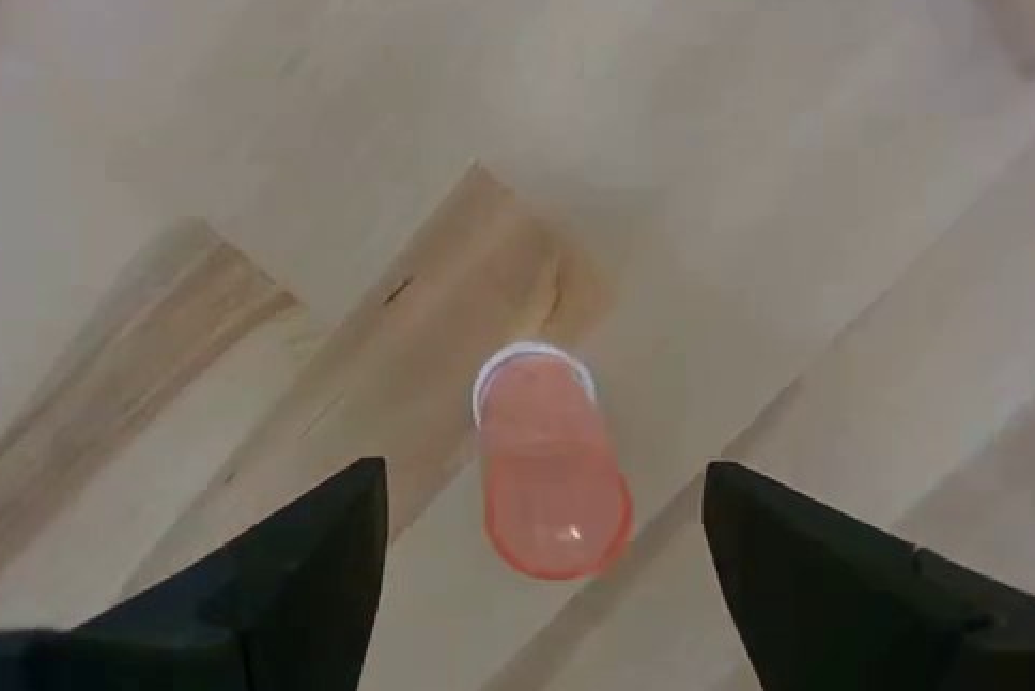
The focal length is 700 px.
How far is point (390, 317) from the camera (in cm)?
15.5
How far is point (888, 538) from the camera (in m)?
0.078
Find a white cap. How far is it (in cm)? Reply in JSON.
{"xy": [520, 349], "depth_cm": 15.7}
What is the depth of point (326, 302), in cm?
15.4
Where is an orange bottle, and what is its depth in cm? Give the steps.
Location: (559, 508)
Edge pixels: (484, 467), (613, 453)
Apparent size = √((613 − 484)² + (467 − 453)²) = 130 px
Real size ≈ 2.0 cm
Depth = focal length × real size / apparent size = 700 × 2.0 / 130 = 10.8 cm
